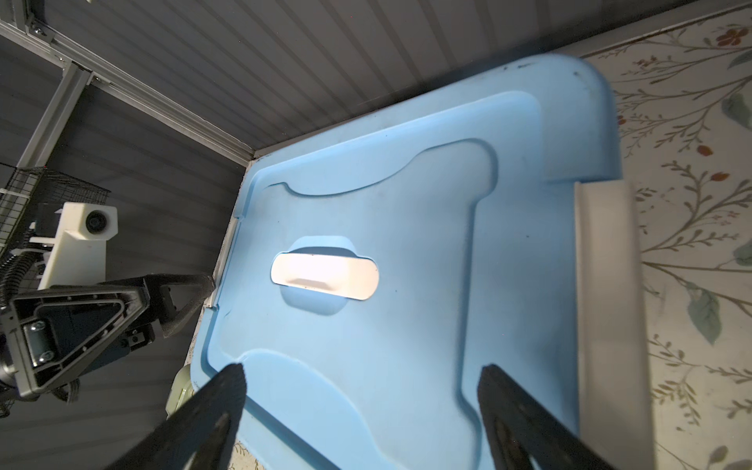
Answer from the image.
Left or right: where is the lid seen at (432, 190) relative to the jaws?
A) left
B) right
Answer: B) right
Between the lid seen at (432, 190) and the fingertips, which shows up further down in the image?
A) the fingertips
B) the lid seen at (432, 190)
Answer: A) the fingertips
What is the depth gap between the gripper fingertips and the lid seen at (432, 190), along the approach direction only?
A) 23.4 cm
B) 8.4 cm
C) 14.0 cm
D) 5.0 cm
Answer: B) 8.4 cm
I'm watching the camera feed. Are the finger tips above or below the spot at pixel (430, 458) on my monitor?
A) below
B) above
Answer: B) above
